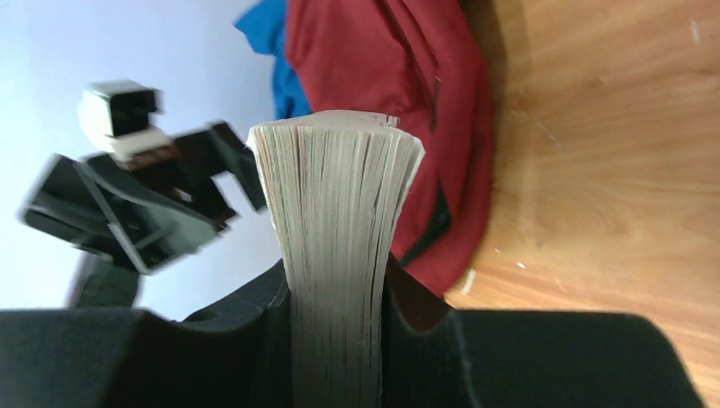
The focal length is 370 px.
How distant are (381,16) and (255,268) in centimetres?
67.2

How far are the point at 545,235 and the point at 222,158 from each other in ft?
0.981

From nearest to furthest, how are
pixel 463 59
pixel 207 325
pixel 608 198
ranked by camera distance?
pixel 207 325 < pixel 608 198 < pixel 463 59

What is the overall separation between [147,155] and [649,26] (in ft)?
1.208

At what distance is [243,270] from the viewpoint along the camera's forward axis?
850mm

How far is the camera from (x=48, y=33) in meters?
0.700

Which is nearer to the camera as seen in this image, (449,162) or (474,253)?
(449,162)

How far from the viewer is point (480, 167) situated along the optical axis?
0.294m

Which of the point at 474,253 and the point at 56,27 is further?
the point at 56,27

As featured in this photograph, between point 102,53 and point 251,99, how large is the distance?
11.90 inches

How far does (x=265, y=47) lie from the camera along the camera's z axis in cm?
64.0

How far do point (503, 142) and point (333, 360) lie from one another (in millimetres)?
251

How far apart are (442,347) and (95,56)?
92.8 cm

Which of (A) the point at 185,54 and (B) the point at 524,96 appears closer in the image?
(B) the point at 524,96

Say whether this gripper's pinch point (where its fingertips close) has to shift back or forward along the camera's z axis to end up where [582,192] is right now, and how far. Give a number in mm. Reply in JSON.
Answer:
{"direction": "forward", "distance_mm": 86}

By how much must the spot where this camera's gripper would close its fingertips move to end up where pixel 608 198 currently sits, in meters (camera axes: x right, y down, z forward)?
(0.159, -0.022, 0.071)

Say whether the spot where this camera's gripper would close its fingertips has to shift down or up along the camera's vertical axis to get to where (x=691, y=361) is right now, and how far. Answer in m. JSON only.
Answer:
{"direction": "down", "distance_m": 0.063}

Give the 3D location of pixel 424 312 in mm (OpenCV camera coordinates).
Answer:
(14, 23, 76)

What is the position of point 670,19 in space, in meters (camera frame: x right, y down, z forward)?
(0.160, -0.093, 0.184)

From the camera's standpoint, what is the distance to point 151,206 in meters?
0.272

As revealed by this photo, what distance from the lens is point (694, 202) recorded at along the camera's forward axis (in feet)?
0.595

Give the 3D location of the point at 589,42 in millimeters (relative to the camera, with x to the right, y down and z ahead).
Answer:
(144, -98, 223)

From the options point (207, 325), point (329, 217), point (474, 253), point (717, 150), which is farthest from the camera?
point (474, 253)

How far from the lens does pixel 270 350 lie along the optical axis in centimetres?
7.0

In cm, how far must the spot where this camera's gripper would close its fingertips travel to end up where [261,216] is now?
74.0

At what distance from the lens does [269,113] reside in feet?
2.832

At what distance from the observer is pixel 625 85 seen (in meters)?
0.206
